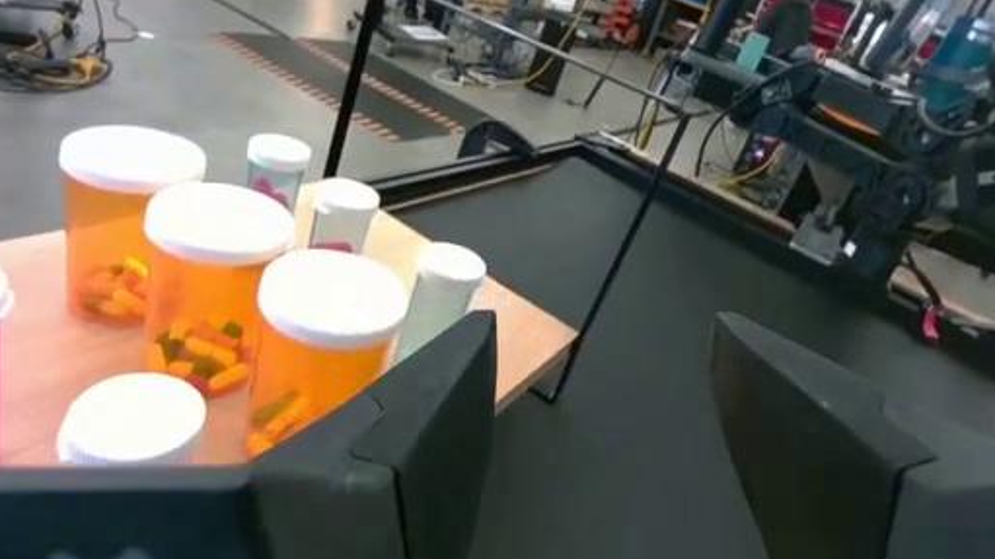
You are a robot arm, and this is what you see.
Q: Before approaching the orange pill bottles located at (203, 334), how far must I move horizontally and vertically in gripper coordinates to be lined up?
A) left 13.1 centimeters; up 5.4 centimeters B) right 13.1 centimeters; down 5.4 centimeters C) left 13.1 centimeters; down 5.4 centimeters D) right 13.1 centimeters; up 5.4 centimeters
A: C
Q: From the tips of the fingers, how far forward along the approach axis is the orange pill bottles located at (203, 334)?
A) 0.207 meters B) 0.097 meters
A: B
